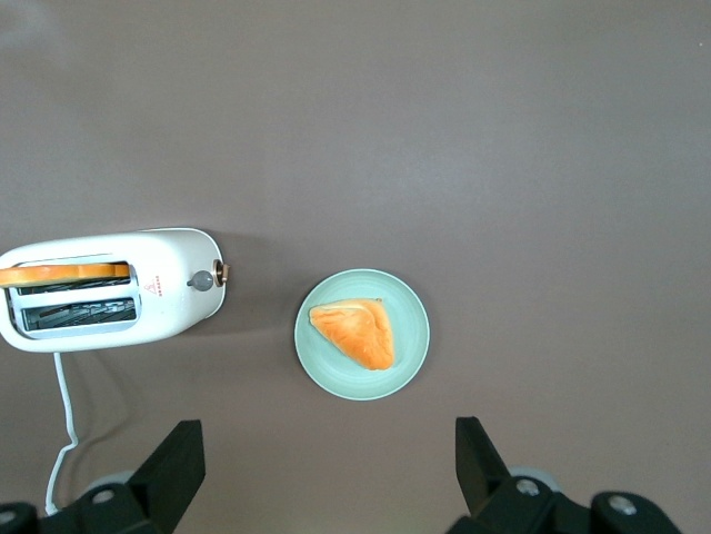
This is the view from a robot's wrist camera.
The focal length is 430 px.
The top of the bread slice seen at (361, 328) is 0.04 m above the table.
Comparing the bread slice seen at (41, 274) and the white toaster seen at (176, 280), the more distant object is the white toaster.
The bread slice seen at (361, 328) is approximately 0.10 m in width.
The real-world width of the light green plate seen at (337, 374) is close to 0.20 m.
